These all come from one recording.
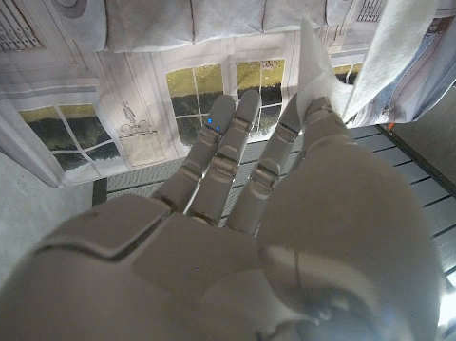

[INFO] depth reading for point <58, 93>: 55.3 cm.
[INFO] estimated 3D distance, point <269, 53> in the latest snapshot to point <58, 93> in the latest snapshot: 54.2 cm.
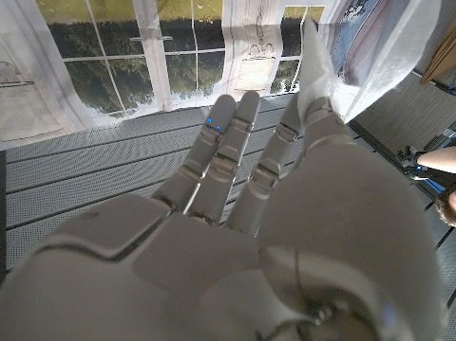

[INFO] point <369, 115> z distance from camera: 191.2 cm.
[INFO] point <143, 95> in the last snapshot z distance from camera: 54.9 cm.
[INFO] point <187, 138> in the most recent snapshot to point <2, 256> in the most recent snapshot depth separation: 65.0 cm.
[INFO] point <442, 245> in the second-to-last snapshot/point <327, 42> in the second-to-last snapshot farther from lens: Point <442, 245> in the second-to-last snapshot.
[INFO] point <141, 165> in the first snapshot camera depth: 74.5 cm.
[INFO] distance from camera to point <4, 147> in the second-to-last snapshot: 59.6 cm.
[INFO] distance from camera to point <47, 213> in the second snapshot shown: 115.0 cm.
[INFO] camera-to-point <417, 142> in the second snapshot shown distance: 161.5 cm.
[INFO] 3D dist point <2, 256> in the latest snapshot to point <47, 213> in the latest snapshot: 21.7 cm.
